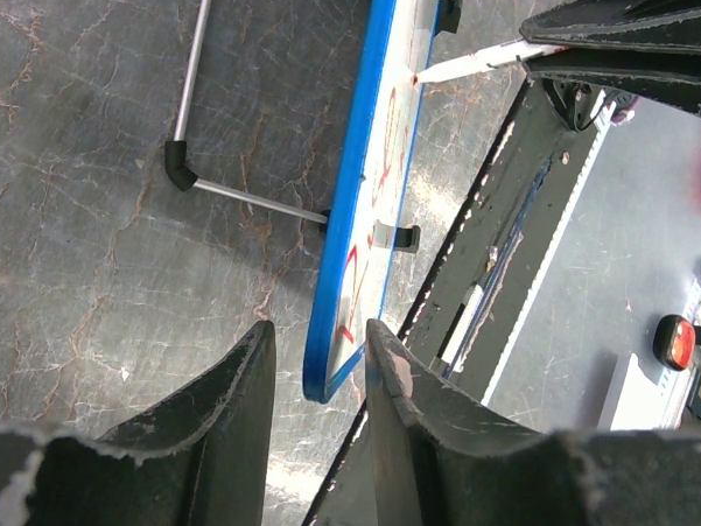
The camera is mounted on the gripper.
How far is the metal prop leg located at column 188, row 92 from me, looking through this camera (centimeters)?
25.5

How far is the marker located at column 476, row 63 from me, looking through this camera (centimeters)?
23.0

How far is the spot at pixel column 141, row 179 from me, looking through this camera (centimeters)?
24.5

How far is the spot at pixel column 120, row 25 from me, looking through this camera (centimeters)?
23.2

